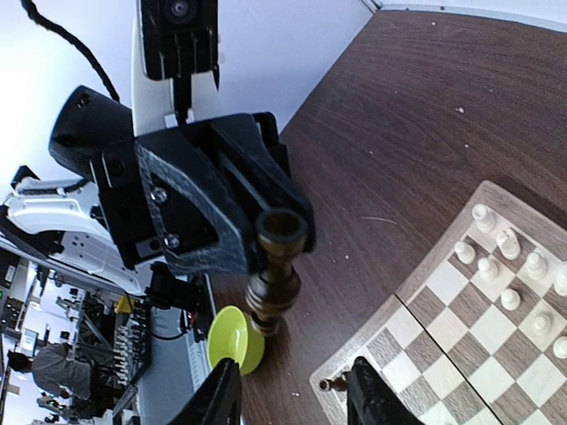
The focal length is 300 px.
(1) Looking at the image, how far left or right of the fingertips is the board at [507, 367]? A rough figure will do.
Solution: right by 17 cm
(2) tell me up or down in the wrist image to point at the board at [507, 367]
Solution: down
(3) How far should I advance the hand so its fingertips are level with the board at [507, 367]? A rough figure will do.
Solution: ~4 cm
